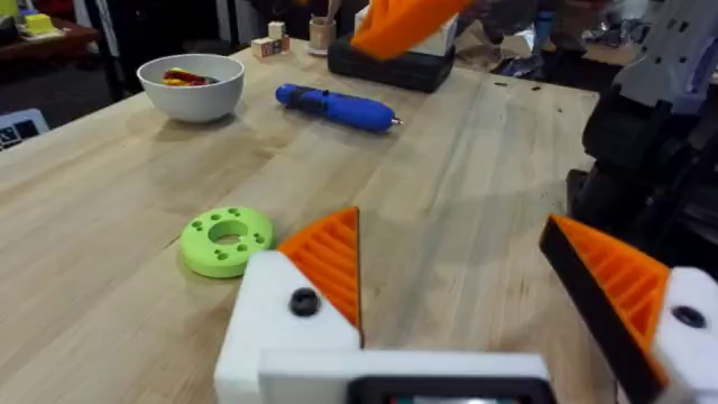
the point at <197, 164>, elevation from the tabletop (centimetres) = 0
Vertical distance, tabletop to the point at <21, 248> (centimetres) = 0
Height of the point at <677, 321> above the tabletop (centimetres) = 20
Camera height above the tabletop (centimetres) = 28
